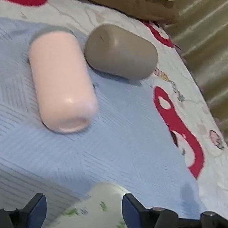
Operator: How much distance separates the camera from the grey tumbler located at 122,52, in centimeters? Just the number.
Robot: 31.3
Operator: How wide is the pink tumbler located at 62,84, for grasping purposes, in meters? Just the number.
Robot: 0.058
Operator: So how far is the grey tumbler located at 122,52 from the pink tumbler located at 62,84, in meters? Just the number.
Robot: 0.144
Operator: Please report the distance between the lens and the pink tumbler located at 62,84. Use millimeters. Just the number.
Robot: 216
